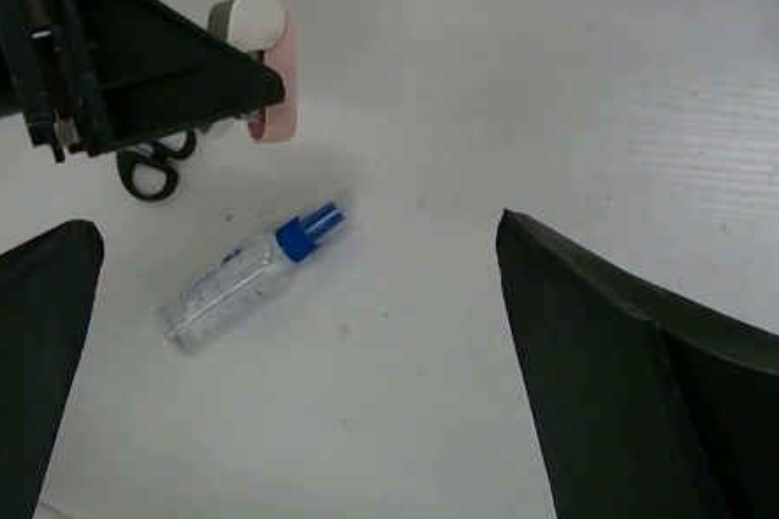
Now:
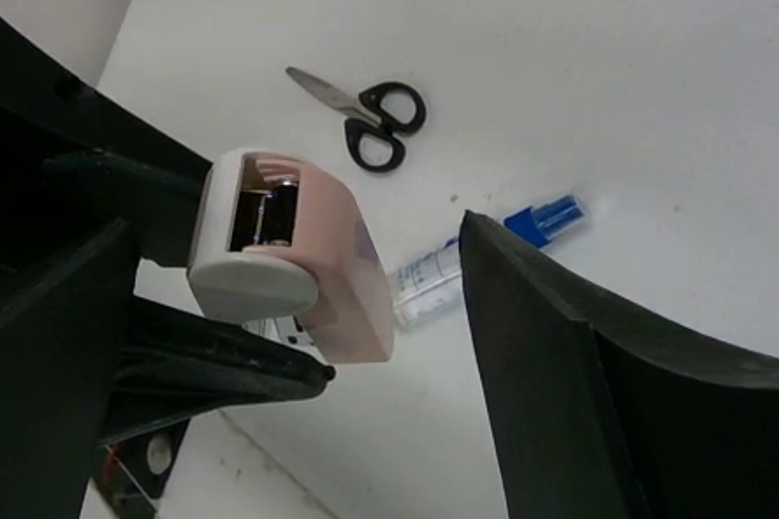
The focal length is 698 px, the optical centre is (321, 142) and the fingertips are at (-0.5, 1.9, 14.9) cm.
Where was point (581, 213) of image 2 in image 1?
[342, 217]
